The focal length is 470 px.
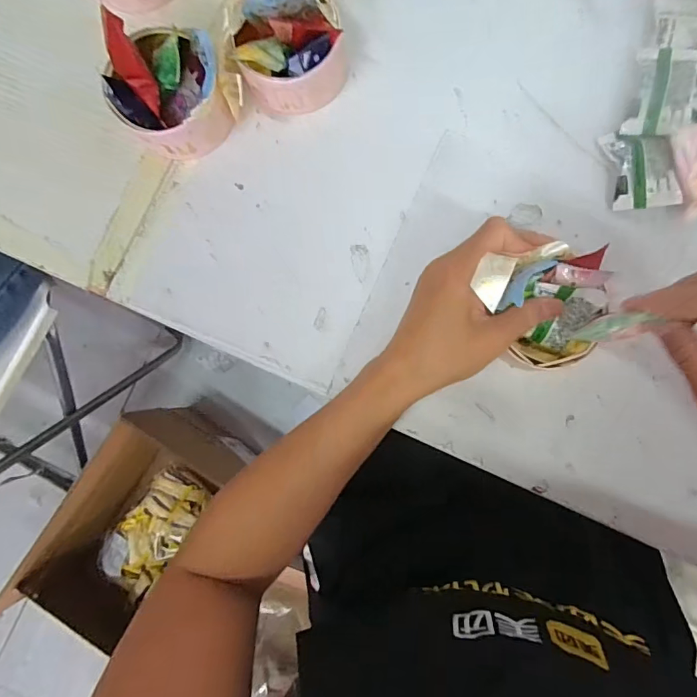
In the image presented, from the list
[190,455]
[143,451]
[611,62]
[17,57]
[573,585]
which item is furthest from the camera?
[143,451]

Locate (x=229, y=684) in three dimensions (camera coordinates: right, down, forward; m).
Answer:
(-0.067, 0.193, 0.292)

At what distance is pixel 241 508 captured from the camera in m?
0.35

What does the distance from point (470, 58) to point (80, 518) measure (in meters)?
1.17

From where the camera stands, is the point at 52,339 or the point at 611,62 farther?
the point at 52,339

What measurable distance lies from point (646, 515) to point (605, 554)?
21.6 cm

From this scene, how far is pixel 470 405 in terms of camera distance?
0.35 metres

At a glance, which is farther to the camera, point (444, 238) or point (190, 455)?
point (190, 455)

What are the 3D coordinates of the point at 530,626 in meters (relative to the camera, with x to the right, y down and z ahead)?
(0.110, 0.166, 0.279)

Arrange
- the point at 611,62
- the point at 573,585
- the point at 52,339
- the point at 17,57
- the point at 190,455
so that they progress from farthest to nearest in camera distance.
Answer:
the point at 190,455, the point at 52,339, the point at 573,585, the point at 17,57, the point at 611,62

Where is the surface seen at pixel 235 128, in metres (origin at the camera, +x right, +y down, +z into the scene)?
(-0.089, -0.178, 0.386)

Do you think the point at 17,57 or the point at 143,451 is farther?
the point at 143,451

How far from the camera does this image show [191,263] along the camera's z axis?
1.263ft

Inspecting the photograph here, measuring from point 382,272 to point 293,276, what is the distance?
0.07 m

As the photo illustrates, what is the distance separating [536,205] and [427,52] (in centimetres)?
15.7

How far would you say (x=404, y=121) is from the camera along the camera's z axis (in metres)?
0.37

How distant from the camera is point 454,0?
1.234 feet

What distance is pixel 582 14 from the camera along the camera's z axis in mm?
356

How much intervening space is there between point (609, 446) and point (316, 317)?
24.1 cm

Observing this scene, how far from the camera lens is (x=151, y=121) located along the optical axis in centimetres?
36.7

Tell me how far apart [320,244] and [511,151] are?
6.64 inches

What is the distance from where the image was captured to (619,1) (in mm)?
348

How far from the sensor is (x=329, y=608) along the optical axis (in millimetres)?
487
